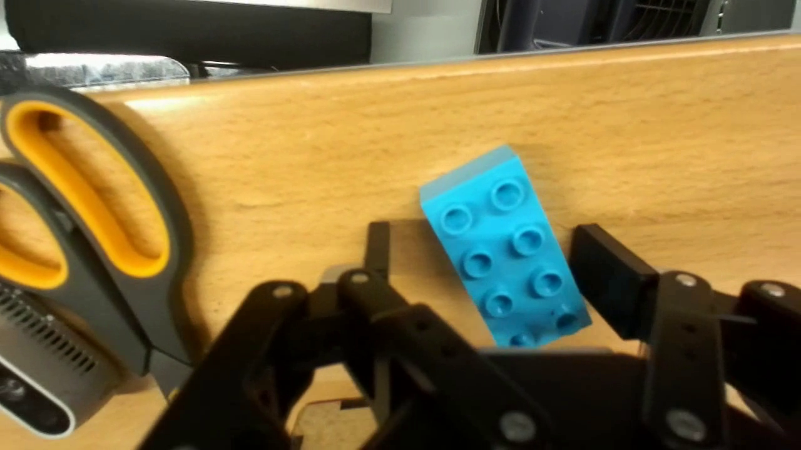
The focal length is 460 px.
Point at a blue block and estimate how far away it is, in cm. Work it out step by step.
Position in the image: (479, 204)
Edge pixels: (462, 166), (550, 341)
Span in pixels = √((550 - 462)² + (341 - 166)²) = 196 px
Actual span ≈ 6.7 cm
Depth = focal length · actual span / span in pixels = 460 · 6.7 / 196 = 15.7 cm
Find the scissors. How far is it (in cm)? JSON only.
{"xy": [115, 283], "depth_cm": 16.6}
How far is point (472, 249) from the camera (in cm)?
14.8
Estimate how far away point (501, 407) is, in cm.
7.0
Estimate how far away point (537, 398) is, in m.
0.082
